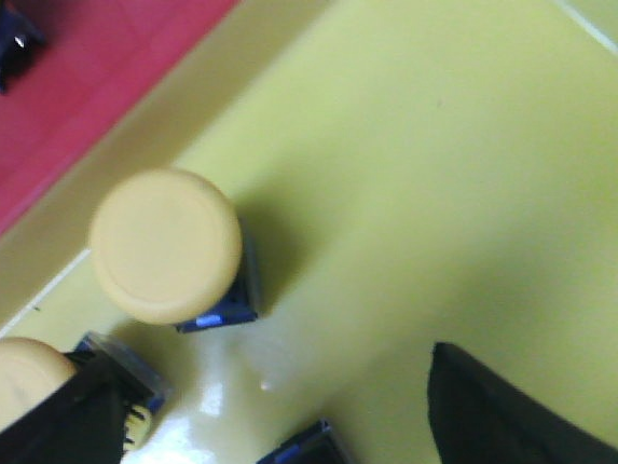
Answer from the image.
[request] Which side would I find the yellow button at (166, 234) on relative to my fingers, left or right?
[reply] left
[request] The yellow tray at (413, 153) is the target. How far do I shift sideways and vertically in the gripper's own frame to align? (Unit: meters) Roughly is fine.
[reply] The gripper should go 0.05 meters to the right and 0.03 meters up.
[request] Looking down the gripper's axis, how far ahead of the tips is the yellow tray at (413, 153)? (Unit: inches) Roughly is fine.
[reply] Roughly 4 inches.
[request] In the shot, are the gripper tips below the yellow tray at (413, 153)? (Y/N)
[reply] Y.
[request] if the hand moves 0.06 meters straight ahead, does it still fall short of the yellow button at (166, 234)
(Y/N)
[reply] N
